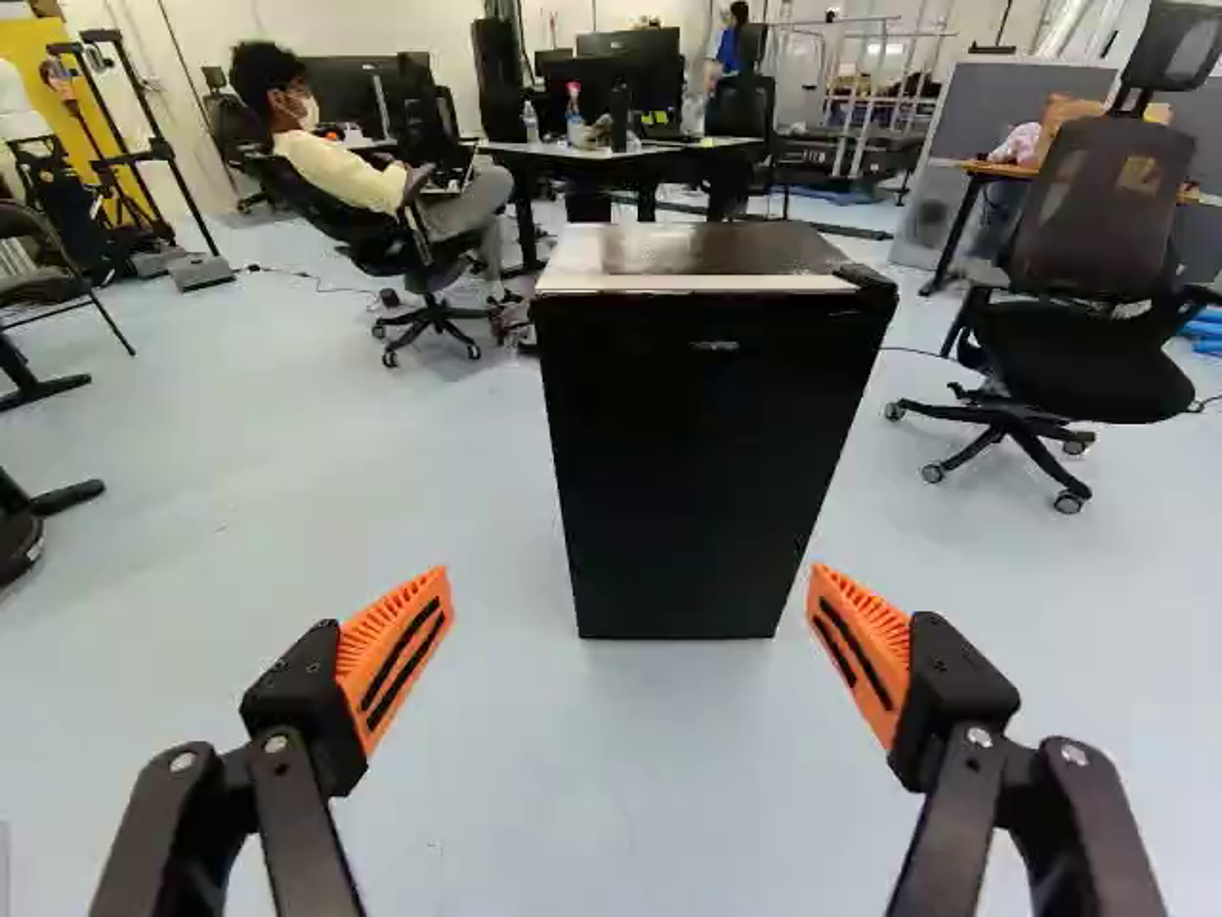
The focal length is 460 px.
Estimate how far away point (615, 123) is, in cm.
197.1
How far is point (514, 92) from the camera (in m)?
2.081
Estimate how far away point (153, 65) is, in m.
3.976
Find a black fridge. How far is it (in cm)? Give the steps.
Location: (707, 459)
Edge pixels: (548, 430), (848, 430)
Size in pixels = 848 - 548 = 300 px
Physical size ~ 45.9 cm
Distance = focal length * physical size / size in pixels = 460 * 45.9 / 300 = 70.4 cm
